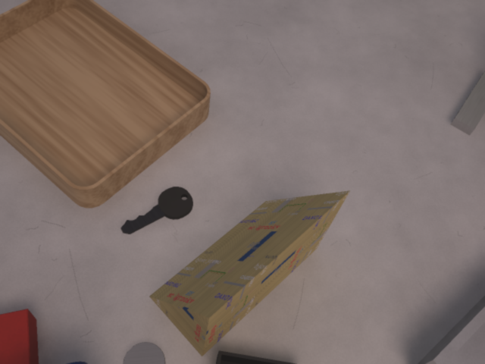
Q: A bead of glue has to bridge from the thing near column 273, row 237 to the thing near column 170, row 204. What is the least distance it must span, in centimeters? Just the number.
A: 2.5
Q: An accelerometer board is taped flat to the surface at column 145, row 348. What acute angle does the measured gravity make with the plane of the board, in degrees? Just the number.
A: 90
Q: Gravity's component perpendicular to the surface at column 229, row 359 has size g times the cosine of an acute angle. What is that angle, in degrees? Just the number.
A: 87
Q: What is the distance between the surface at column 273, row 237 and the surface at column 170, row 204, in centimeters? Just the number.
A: 8.3
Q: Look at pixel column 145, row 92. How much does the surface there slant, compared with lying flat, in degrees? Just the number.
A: 0
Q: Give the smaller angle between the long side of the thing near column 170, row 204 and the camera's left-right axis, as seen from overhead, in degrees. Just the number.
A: 34
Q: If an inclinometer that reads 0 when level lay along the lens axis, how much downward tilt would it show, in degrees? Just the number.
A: 57
